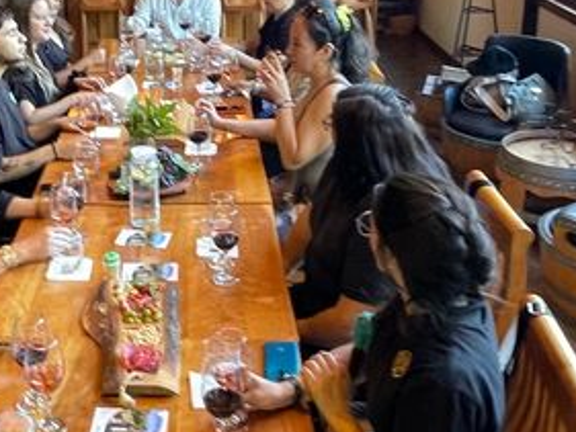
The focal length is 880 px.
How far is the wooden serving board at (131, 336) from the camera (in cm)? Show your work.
Opposite edges: (131, 283), (132, 395)
Real size ≈ 26.9 cm
Size in pixels = √((132 - 131)² + (395 - 283)²) = 112 px
Distance from the camera = focal length · real size / size in pixels = 880 · 26.9 / 112 = 211.4 cm
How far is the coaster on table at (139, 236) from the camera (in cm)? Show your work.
Opposite edges: (116, 236), (171, 239)
Real size ≈ 16.9 cm
Size in pixels = √((171 - 116)² + (239 - 236)²) = 55 px
Distance from the camera = focal length · real size / size in pixels = 880 · 16.9 / 55 = 270.4 cm
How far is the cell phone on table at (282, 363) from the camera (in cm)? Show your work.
Opposite edges: (281, 340), (281, 381)
Real size ≈ 9.5 cm
Size in pixels = 381 - 340 = 41 px
Distance from the camera = focal length · real size / size in pixels = 880 · 9.5 / 41 = 203.9 cm
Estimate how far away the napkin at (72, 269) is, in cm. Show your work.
Opposite edges: (46, 269), (93, 269)
Real size ≈ 13.4 cm
Size in pixels = 93 - 46 = 47 px
Distance from the camera = focal length · real size / size in pixels = 880 · 13.4 / 47 = 250.9 cm
